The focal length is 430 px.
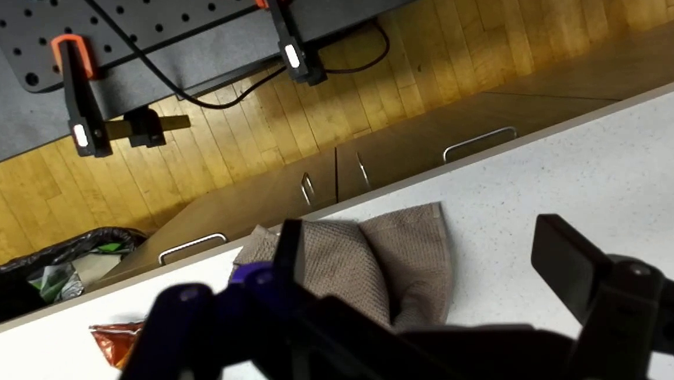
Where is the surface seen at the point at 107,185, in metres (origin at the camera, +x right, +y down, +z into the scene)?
(-0.750, -0.013, 1.402)

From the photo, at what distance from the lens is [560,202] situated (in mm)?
486

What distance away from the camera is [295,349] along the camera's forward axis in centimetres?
9.6

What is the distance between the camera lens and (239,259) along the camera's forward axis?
1.577ft

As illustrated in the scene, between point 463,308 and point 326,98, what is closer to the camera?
point 463,308

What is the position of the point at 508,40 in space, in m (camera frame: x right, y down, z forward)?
(0.523, -0.457, 1.308)

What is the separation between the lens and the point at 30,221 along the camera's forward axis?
1.417 m

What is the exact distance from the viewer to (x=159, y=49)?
432mm

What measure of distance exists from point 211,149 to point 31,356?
3.058 ft

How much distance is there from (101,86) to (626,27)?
4.798 ft

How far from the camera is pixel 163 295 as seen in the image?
0.109 metres

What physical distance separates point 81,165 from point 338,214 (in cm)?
122.2

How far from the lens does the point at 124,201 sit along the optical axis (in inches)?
55.70

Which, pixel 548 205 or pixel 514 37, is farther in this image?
pixel 514 37

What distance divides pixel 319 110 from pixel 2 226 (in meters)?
1.110

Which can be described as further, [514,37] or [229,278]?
[514,37]

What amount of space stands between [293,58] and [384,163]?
0.393 metres

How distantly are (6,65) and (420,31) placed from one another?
1.108 m

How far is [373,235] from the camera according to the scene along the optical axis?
1.595ft

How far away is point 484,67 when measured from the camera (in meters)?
1.324

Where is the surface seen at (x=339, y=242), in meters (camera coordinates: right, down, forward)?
(0.003, 0.057, 0.467)
